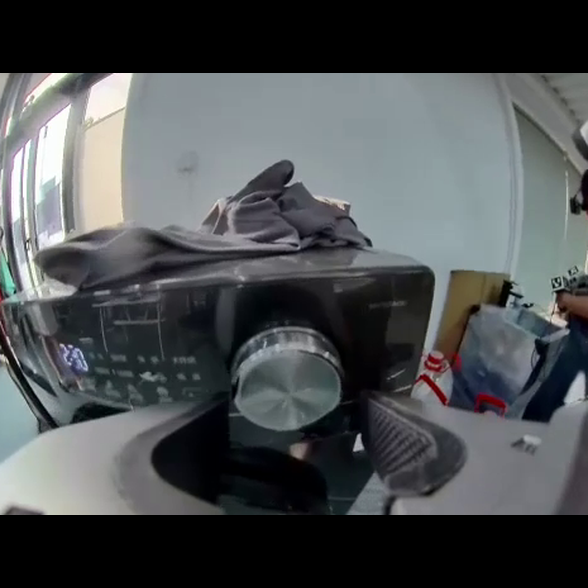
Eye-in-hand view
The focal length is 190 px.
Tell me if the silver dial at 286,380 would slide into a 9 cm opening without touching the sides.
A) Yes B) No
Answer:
A) Yes
